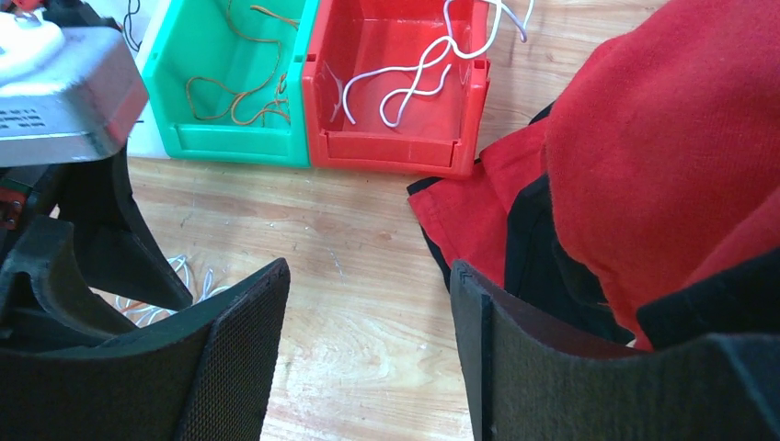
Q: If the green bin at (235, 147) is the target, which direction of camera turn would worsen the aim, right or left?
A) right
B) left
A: A
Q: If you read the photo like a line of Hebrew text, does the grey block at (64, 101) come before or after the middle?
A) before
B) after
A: B
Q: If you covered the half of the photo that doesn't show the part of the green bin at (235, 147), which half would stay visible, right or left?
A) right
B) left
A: B
